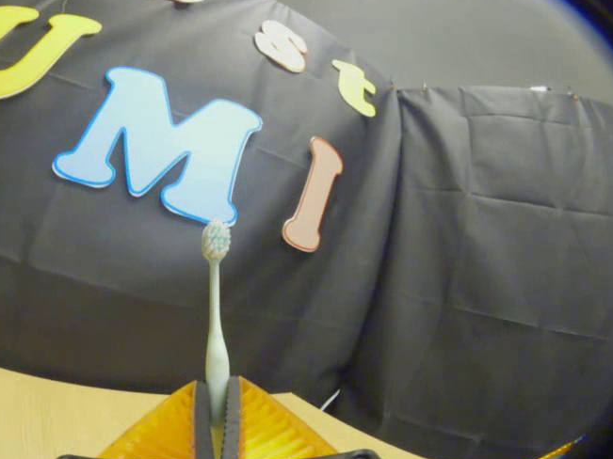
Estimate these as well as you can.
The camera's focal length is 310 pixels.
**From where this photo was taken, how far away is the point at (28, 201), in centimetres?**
approximately 38.4cm

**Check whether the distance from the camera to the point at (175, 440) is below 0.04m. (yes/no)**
no

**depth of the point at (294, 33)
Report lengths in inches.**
approximately 33.6in

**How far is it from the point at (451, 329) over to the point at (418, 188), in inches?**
approximately 22.4in

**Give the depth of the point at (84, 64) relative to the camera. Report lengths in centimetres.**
approximately 44.2cm

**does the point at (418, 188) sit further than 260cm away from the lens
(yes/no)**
no

